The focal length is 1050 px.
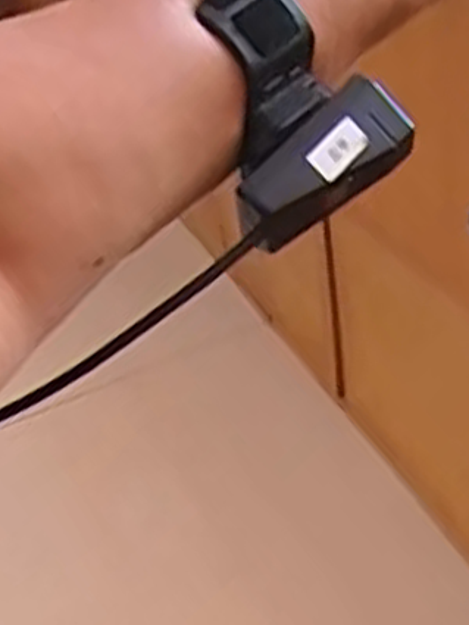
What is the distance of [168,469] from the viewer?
125.4cm

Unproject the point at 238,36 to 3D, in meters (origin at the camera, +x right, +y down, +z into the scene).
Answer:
(0.002, -0.096, 0.370)

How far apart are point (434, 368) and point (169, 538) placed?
40.1cm

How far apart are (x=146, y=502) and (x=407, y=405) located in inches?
13.28

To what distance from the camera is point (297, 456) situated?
4.147 ft

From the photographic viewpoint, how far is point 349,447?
1.266 metres

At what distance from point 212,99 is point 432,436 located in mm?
782

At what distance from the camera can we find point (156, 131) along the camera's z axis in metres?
0.349

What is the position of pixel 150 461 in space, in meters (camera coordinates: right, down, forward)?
(-0.098, 0.176, 1.251)

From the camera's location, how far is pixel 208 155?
369 mm

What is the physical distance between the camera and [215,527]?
1.257 meters

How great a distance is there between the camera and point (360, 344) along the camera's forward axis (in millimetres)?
1176

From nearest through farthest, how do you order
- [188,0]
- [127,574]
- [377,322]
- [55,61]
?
[55,61]
[188,0]
[377,322]
[127,574]

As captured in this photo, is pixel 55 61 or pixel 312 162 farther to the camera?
pixel 312 162

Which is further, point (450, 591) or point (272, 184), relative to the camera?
point (450, 591)

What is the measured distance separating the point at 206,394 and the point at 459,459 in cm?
35.4

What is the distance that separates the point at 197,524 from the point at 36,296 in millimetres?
953

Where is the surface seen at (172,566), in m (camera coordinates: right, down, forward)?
(-0.073, 0.302, 1.247)

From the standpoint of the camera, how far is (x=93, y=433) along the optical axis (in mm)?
1225

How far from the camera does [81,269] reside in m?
0.348

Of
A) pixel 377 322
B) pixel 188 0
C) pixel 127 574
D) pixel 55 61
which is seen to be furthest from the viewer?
pixel 127 574

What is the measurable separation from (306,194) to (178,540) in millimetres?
930

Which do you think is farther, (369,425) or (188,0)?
(369,425)
